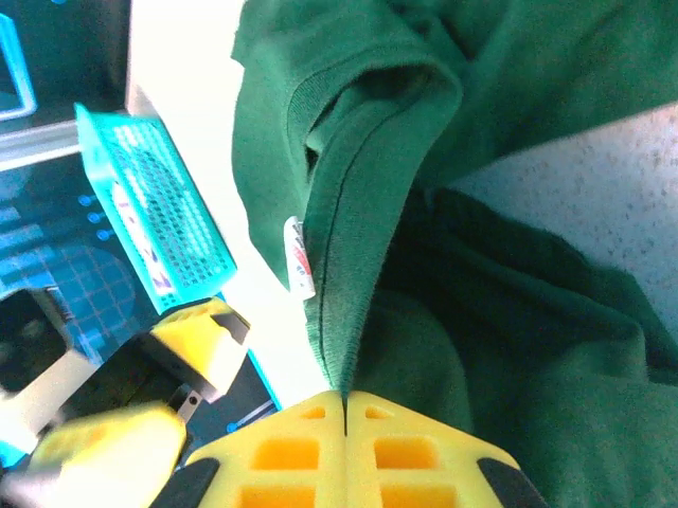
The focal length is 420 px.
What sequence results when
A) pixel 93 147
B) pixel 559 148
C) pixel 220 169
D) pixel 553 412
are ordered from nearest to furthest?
pixel 553 412
pixel 559 148
pixel 220 169
pixel 93 147

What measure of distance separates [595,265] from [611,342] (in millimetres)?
45

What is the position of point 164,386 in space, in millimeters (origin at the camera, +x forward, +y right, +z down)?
(249, -106, 78)

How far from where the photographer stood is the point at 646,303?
205 millimetres

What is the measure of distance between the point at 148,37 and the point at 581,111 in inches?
22.80

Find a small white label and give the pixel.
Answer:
(299, 254)

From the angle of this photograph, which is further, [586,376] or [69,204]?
[69,204]

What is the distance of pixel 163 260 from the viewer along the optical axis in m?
0.58

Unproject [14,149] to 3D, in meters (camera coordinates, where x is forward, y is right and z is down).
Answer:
(0.733, -0.583, -0.194)

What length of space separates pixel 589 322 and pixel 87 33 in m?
0.71

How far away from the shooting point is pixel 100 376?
0.22 m

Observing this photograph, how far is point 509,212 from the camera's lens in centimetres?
24.6

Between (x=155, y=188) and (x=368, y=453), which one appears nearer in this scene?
(x=368, y=453)

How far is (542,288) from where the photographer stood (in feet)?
0.72

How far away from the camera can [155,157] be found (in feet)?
2.04

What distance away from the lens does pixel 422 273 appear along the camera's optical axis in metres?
0.25

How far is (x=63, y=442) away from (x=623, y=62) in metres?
0.28

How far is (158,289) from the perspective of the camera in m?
0.70
